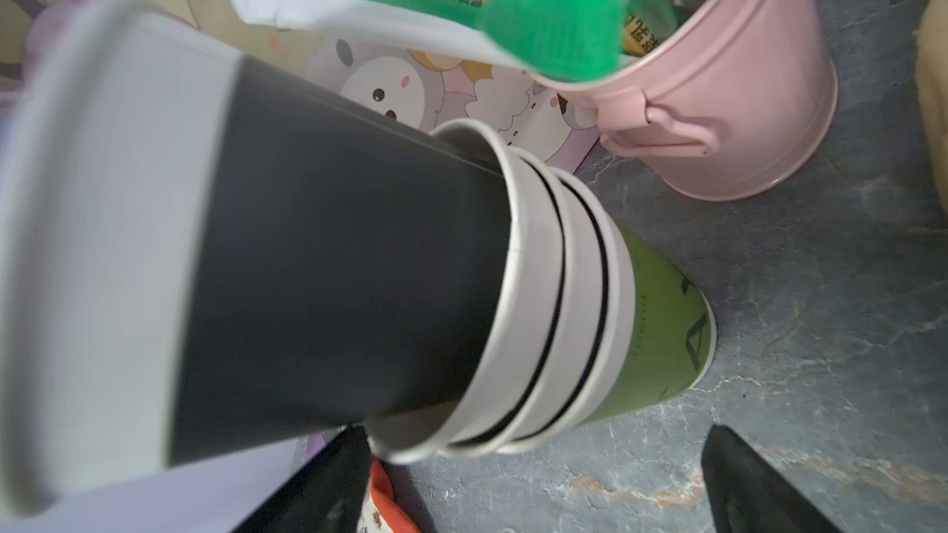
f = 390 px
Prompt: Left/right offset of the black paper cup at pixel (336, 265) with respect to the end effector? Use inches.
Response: left 1.4

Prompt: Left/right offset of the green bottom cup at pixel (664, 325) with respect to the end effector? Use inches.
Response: right 1.7

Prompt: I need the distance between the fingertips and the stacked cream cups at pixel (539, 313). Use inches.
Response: 1.4

